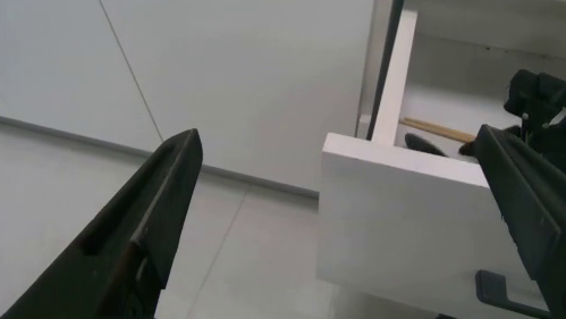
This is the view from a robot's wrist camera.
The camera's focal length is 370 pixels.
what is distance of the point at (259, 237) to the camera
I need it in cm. 68.7
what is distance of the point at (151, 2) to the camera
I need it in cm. 47.6
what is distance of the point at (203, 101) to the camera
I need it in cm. 58.2
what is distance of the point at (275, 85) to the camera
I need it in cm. 51.6
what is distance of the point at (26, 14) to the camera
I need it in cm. 55.8
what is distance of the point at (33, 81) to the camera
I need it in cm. 67.4
